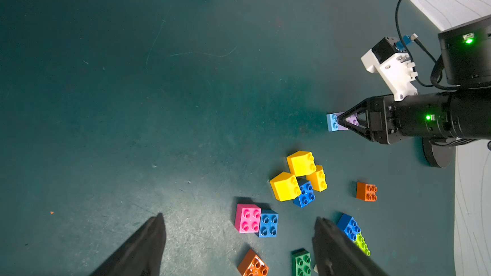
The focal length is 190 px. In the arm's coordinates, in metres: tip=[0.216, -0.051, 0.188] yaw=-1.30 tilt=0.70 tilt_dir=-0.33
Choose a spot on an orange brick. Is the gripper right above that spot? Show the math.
Orange brick: pixel (253, 269)
Where the gripper would land: (184, 175)
Offset right in the image ≈ 0.095 m
Offset up in the image ≈ -0.127 m
Image right, in the arm's axes = (cos(yaw), sin(yaw)) = (cos(-1.30), sin(-1.30)) = (0.267, -0.964)
Image up, in the arm's axes = (-sin(yaw), cos(yaw)) = (0.964, 0.267)
Move = offset right * image right + offset up * image up = 0.095 * (0.267, -0.964) + (-0.127) * (0.964, 0.267) = (-0.097, -0.125) m
New position = tip + move = (0.216, -0.051) + (-0.097, -0.125) = (0.119, -0.176) m
Length of the move = sqrt((-0.097)^2 + (-0.125)^2) = 0.158 m
Lined up (within 0.02 m)? 0.158 >= 0.02, so no
